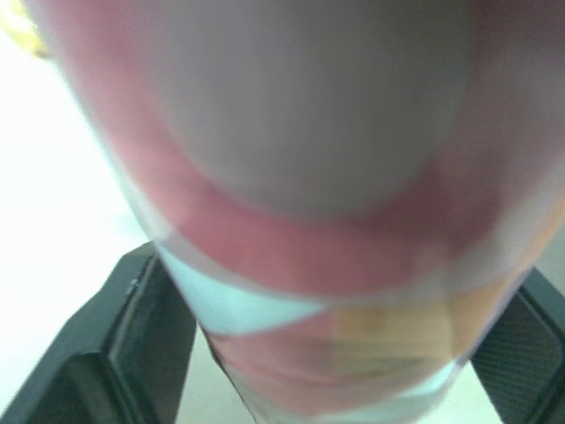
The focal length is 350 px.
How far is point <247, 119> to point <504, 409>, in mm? It's about 77 mm.
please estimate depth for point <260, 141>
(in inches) Its depth is about 1.7 in.
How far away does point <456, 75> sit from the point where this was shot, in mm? 37 mm from the camera.
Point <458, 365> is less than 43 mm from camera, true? no
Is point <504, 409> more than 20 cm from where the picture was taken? no
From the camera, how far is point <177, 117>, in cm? About 4.4 cm from the camera.
